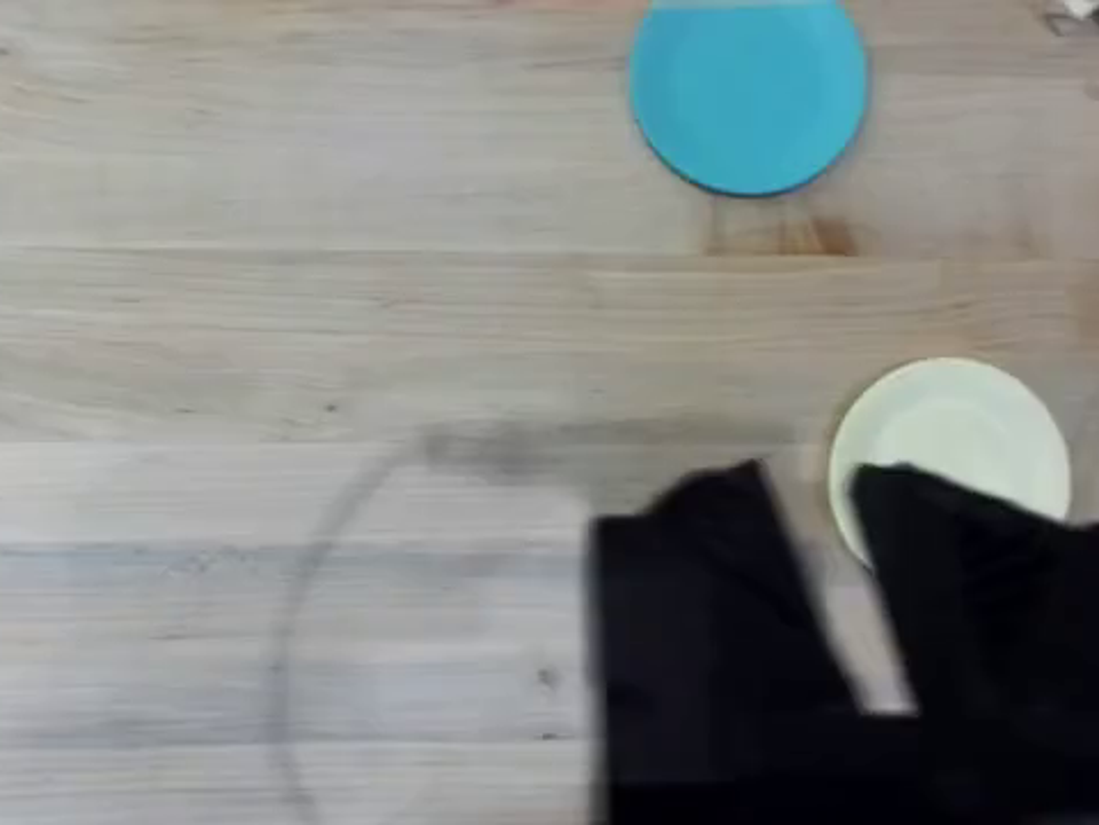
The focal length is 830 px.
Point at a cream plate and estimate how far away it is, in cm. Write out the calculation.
Position in the image: (951, 436)
Opposite edges: (827, 483), (1055, 422)
Span in the image = sqrt((1055 - 827)^2 + (483 - 422)^2) = 236 px
Physical span ≈ 11.5 cm
Depth = focal length * physical span / span in the image = 830 * 11.5 / 236 = 40.4 cm
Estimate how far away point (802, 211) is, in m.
0.41
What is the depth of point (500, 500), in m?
0.39
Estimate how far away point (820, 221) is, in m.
0.41
